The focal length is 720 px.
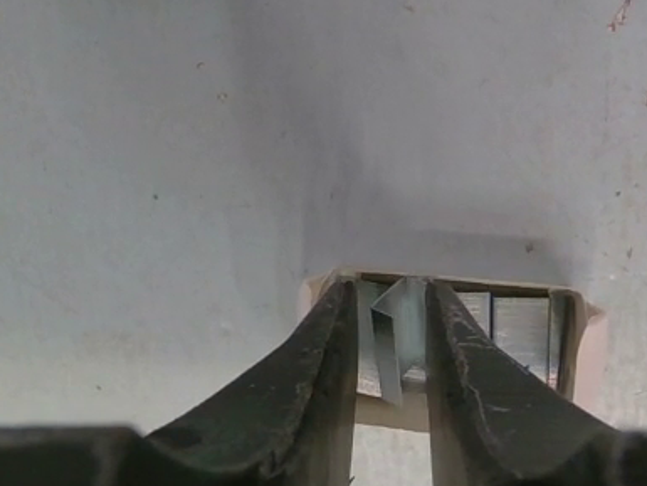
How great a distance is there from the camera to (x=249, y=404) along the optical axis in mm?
88

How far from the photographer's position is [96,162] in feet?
0.569

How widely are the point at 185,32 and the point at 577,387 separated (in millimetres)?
113

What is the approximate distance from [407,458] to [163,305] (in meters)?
0.069

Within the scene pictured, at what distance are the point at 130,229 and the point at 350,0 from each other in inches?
2.91

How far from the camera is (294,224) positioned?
0.168 m

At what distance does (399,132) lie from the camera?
0.159 metres

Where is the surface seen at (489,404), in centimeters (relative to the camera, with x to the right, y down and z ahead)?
(2.0, 1.9, 8.5)

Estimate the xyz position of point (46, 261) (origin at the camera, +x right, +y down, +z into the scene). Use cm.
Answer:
(-6.6, 0.4, 18.1)

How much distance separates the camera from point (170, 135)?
6.64 inches

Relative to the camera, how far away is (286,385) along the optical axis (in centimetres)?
9.4

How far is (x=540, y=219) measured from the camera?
157mm

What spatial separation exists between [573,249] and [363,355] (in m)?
0.053

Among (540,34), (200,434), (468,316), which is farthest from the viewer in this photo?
(540,34)

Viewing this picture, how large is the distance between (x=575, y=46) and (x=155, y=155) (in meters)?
0.097

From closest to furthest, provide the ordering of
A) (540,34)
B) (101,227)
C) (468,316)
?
(468,316), (540,34), (101,227)

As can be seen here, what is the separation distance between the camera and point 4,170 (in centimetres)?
17.8

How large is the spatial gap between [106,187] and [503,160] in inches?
3.62

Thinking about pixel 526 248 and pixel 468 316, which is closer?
pixel 468 316

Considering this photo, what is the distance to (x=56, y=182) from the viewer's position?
177mm

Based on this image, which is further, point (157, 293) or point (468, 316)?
point (157, 293)

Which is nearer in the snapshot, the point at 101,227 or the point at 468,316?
the point at 468,316

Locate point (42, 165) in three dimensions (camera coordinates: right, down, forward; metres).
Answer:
(-0.065, -0.018, 0.176)
